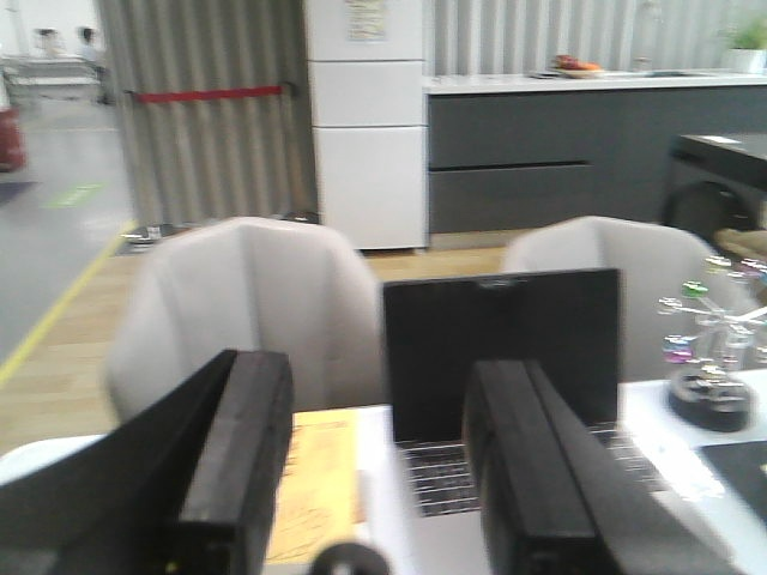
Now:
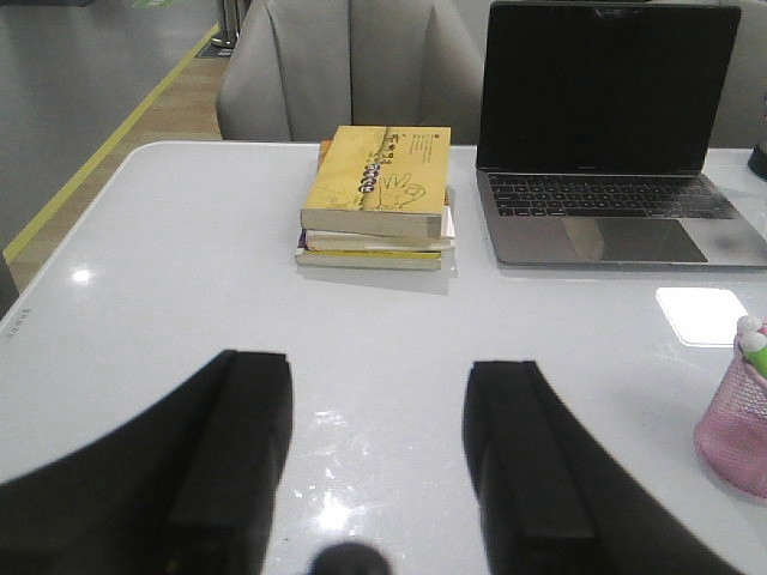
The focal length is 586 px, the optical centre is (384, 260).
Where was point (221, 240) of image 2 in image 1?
out of view
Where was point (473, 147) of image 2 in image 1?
[389, 410]
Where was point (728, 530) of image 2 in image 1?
out of view
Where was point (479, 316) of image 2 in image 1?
out of view
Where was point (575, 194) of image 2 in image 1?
hidden
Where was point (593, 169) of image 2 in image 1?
hidden
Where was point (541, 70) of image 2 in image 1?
[439, 342]
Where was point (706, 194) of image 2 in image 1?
[628, 451]
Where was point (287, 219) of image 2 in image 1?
hidden
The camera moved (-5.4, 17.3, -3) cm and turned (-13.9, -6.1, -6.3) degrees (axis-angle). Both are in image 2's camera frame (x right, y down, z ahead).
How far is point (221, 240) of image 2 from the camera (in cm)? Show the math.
In image 1: out of view, so can't triangulate
Depth by eye ~ 66.1 cm
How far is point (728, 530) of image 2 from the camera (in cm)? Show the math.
In image 1: out of view, so can't triangulate
Depth by eye ~ 39.5 cm
